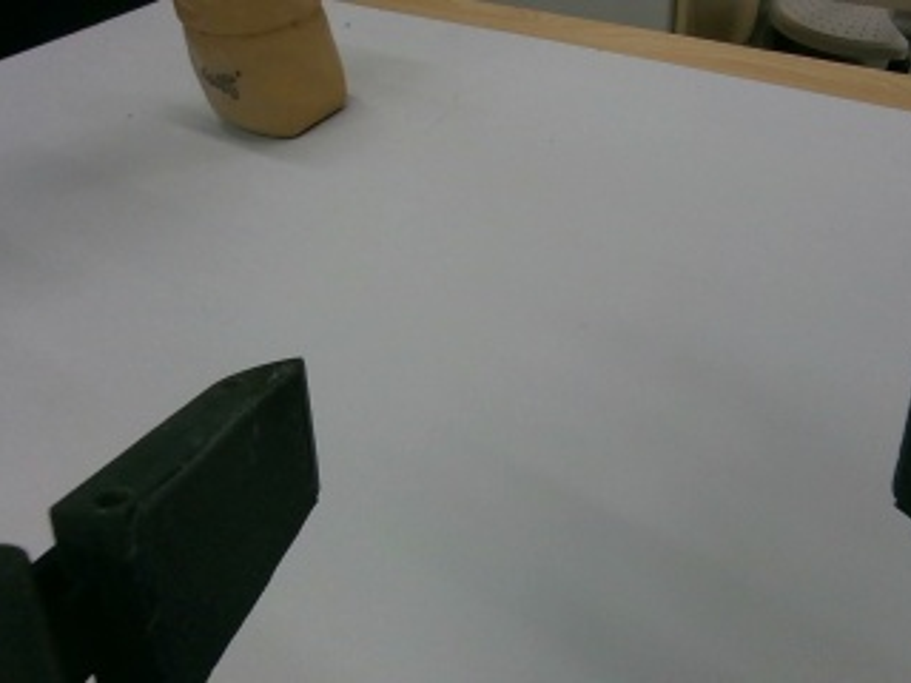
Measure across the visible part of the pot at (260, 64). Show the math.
Physical span ≈ 7.7 cm
Edges: (195, 69), (343, 69)
Span in pixels = 343 − 195 = 148 px
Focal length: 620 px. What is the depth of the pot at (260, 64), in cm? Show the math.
Depth = focal length × physical span ÷ span in pixels = 620 × 7.7 ÷ 148 = 32.3 cm
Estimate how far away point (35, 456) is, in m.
0.208
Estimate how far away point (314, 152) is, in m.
0.341
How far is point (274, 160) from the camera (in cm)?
33.7
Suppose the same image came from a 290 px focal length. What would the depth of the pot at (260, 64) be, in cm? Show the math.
Depth = focal length × physical span ÷ span in pixels = 290 × 7.7 ÷ 148 = 15.1 cm
